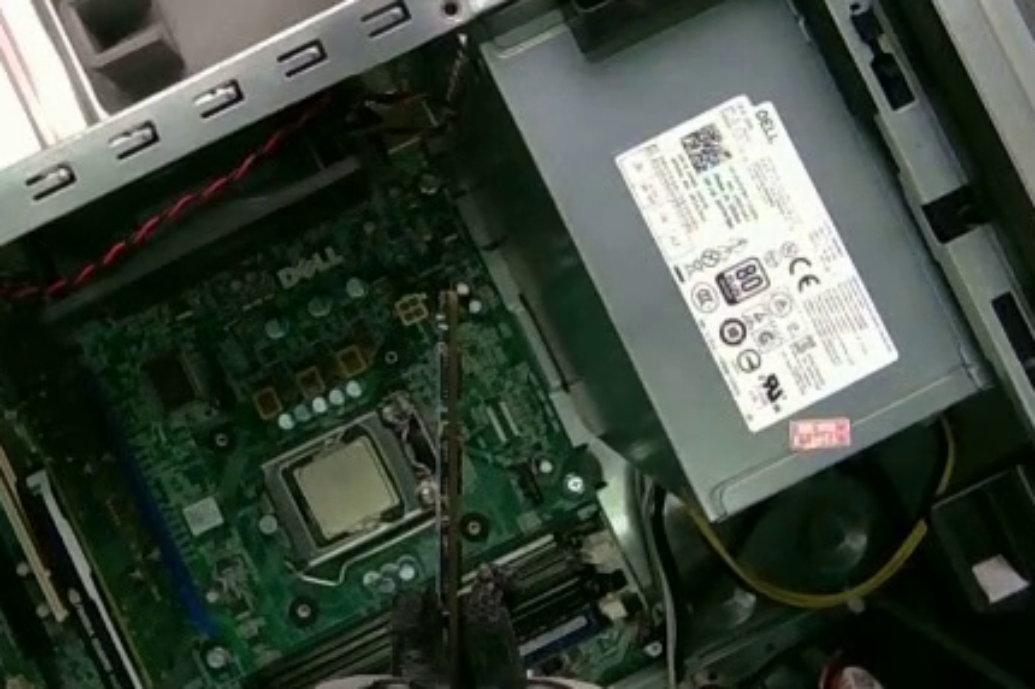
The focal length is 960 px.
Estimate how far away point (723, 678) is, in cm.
38.0
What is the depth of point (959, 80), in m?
0.228
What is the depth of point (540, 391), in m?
0.379
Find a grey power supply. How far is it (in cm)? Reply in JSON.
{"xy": [737, 295], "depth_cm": 23.9}
